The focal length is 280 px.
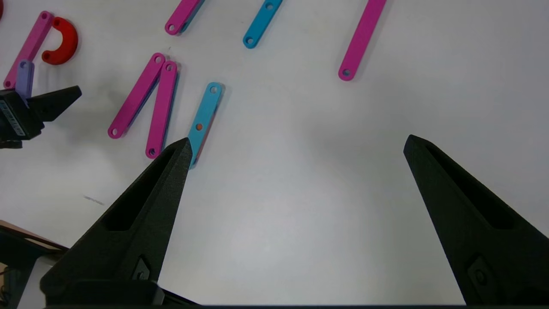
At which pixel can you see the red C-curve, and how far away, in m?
[64, 40], 0.392 m

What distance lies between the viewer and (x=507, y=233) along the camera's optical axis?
0.244ft

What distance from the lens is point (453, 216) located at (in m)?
0.091

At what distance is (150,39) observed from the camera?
1.248 feet

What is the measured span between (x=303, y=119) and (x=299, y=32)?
0.111 metres

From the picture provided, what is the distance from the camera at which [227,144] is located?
35.4 cm

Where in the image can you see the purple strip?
(24, 77)

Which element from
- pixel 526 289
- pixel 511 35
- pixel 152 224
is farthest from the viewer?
pixel 511 35

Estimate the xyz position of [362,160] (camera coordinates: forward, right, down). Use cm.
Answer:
(33.0, 10.1, 0.2)

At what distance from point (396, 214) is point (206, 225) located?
0.752ft

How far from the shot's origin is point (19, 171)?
0.401m

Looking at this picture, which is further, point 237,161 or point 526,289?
point 237,161

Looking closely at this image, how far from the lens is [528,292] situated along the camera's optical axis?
2.61 inches

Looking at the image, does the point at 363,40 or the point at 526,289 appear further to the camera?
the point at 363,40

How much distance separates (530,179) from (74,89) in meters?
0.528

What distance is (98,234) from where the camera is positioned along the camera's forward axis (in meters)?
0.077

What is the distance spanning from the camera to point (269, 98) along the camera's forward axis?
351mm

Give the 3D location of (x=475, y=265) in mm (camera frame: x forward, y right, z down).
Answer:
(81, 58, 31)

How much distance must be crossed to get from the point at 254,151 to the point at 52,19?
0.358m
